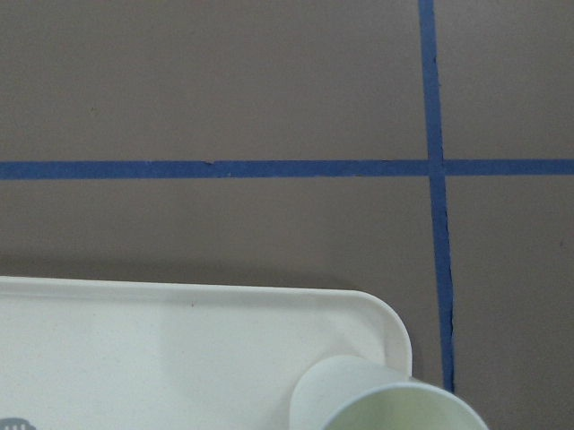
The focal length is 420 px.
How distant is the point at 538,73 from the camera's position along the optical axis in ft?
0.859

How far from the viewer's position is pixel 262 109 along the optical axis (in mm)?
238

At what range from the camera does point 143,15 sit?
0.235 m

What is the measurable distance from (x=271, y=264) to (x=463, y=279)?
0.113 metres

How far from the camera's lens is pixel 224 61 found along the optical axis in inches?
9.37

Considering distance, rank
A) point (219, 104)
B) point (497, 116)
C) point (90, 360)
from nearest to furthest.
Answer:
point (90, 360)
point (219, 104)
point (497, 116)

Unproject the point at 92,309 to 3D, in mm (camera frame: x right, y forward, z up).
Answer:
(-100, 214, -47)

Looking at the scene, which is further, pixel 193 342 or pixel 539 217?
pixel 539 217

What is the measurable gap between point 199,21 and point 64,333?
0.605 ft

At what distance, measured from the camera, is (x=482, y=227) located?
248 millimetres

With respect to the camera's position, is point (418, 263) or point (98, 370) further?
point (418, 263)

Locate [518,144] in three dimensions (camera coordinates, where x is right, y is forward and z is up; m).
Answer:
(0.142, 0.256, 0.045)

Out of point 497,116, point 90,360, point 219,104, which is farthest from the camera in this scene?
point 497,116

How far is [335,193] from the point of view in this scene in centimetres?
23.9

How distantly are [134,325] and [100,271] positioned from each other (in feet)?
0.111

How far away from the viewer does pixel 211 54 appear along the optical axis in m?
0.237

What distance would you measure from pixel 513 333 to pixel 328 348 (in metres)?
0.112

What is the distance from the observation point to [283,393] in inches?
8.71

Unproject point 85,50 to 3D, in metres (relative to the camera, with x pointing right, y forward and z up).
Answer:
(-0.111, 0.229, 0.092)

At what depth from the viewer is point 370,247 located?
239 mm

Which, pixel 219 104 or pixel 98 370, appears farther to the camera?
pixel 219 104

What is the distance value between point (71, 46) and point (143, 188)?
8.9 centimetres

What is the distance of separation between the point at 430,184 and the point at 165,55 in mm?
169
